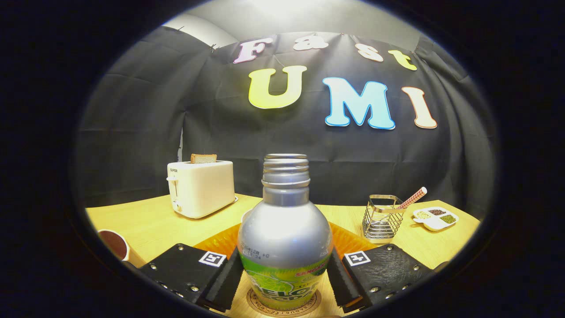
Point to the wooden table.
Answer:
[150,225]

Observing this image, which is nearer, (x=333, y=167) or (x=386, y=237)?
(x=386, y=237)

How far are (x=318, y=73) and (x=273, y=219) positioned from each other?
738mm

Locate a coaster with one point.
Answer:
(282,314)

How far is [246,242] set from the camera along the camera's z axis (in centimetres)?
7.5

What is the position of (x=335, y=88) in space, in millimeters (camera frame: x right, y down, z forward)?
(224, -396, 539)

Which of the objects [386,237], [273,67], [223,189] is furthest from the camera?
[273,67]

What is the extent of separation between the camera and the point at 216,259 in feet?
0.20

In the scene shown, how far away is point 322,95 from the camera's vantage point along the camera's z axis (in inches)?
21.85

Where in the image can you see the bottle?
(285,238)

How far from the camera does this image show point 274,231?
72 mm

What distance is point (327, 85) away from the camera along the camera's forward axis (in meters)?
0.55

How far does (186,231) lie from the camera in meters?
0.22

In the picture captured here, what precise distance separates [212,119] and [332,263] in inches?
32.33

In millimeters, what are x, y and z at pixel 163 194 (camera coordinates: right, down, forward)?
(-732, 201, 615)

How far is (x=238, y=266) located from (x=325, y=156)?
1.770 ft

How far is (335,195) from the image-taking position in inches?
21.90

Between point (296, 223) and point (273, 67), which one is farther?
point (273, 67)

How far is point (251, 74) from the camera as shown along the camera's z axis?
2.044 ft

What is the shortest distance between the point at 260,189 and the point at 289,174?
570mm
